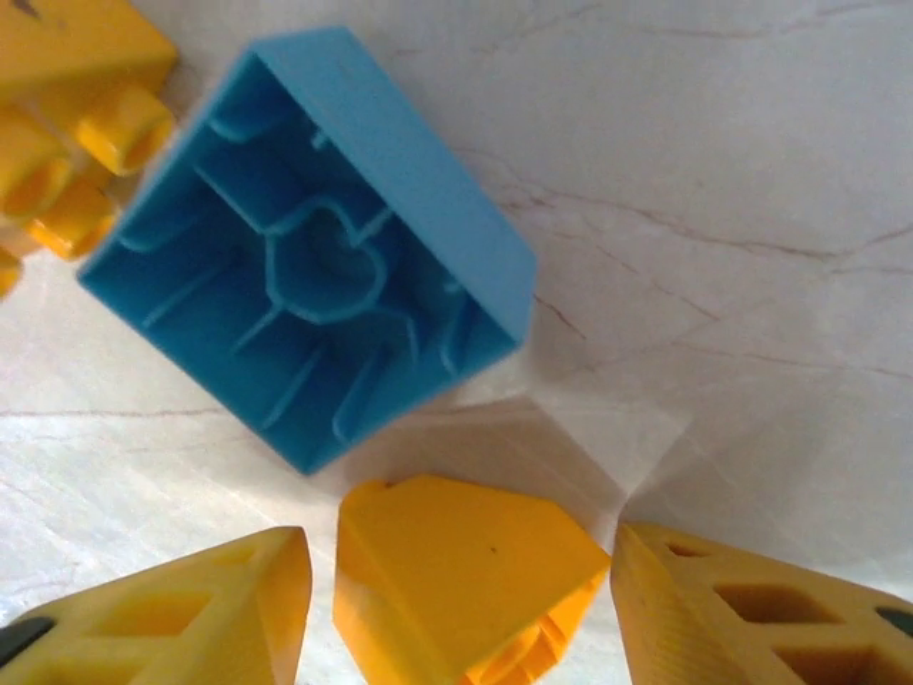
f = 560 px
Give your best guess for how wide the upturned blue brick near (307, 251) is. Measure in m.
~0.031 m

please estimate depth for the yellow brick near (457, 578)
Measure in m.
~0.076 m

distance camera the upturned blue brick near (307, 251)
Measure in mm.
~64 mm

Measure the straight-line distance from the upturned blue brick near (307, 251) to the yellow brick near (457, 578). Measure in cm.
~4.7 cm

